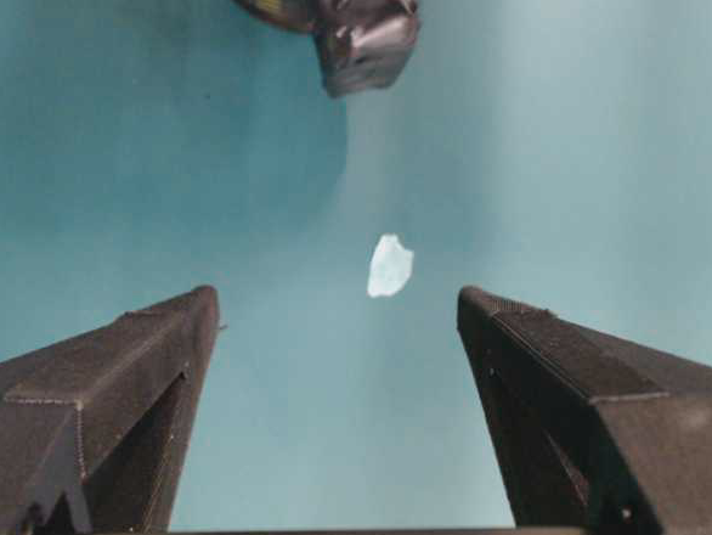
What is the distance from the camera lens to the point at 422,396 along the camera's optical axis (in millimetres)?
224

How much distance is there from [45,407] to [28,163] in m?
0.144

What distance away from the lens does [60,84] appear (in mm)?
220

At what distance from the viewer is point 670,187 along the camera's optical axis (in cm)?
22.9

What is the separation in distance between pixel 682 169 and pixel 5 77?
0.199 metres

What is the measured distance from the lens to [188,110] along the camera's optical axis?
0.727ft

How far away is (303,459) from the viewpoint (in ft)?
0.729

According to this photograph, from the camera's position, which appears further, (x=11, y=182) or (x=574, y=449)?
(x=11, y=182)

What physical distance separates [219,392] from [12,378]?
0.391 feet

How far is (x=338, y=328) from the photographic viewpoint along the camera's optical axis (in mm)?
223

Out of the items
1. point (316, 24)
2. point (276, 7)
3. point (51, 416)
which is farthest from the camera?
point (276, 7)

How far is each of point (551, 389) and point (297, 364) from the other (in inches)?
4.72

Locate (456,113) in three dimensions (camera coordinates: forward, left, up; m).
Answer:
(0.226, -0.029, 0.045)

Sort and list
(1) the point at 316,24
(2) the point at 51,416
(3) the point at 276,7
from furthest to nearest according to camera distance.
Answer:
(3) the point at 276,7 → (1) the point at 316,24 → (2) the point at 51,416

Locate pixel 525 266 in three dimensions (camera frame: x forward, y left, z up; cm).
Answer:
(22.7, -5.0, 0.0)

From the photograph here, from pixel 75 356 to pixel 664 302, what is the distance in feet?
0.575

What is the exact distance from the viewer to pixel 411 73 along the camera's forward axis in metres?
0.225

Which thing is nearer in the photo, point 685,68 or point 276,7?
point 276,7

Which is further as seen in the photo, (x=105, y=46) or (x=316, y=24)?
(x=105, y=46)

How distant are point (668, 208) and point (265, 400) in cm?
13.1

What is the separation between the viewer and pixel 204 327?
155 mm

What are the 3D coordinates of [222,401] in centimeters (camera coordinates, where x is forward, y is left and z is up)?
(22.1, 3.8, -3.8)

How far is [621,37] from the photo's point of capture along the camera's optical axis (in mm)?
228
